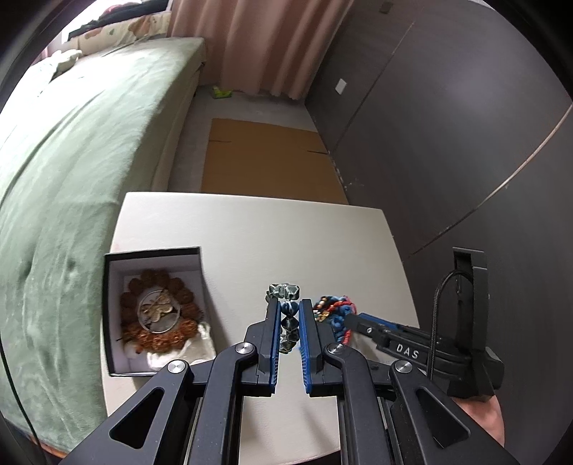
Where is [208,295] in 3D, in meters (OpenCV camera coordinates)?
(-0.089, 0.054, 0.234)

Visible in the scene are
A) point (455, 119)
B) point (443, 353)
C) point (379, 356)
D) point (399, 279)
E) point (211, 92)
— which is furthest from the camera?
point (211, 92)

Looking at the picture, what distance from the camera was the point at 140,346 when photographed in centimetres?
16.6

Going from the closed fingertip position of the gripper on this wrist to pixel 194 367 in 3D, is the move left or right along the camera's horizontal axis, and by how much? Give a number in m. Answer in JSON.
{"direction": "left", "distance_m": 0.036}

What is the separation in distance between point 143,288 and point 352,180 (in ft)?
3.29

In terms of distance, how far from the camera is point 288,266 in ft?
0.93

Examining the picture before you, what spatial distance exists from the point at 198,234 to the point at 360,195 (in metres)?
0.86

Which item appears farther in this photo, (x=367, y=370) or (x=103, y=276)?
(x=103, y=276)

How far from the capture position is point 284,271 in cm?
27.8

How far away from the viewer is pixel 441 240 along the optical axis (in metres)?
0.57

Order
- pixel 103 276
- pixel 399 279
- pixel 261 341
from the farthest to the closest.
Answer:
pixel 399 279, pixel 103 276, pixel 261 341

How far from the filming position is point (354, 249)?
1.073 ft

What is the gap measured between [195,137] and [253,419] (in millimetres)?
1158

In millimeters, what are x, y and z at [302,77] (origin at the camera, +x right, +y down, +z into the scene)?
(101, -1179, 1181)

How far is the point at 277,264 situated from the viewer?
279mm

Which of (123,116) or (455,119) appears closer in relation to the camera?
(123,116)

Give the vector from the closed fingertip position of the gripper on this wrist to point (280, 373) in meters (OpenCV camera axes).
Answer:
(-0.008, 0.104, 0.085)

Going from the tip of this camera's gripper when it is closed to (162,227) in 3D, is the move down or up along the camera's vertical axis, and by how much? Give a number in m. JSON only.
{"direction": "up", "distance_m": 0.062}

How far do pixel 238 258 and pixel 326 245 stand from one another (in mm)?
126

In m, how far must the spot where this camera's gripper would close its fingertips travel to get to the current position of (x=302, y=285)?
0.15

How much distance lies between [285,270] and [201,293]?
4.29 inches

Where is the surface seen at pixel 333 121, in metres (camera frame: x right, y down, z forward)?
(0.270, -0.744, 1.118)

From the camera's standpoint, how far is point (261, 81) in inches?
45.57

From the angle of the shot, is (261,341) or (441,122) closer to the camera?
(261,341)

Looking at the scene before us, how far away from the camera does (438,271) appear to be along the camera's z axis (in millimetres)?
574

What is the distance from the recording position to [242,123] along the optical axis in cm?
111.2

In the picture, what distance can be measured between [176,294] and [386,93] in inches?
40.31
